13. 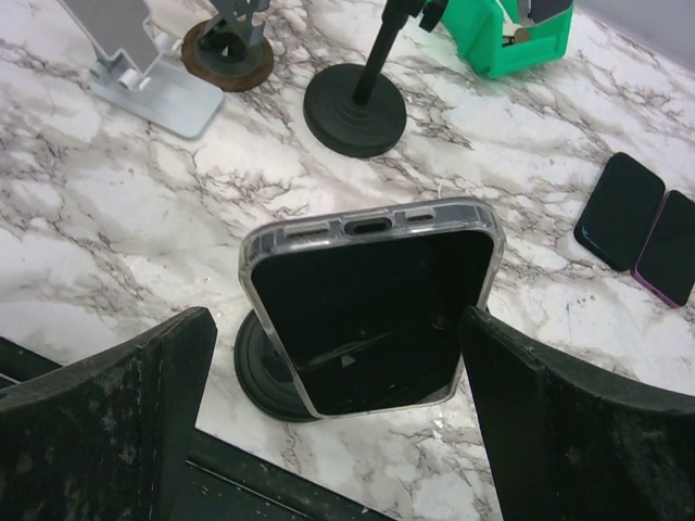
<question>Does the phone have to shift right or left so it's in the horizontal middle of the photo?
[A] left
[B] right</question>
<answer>A</answer>
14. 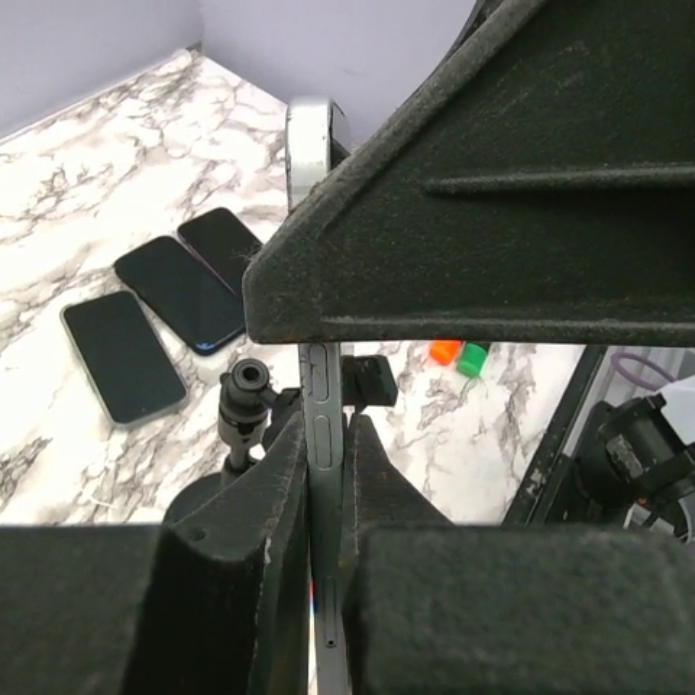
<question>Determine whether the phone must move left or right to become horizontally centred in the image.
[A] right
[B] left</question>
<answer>A</answer>
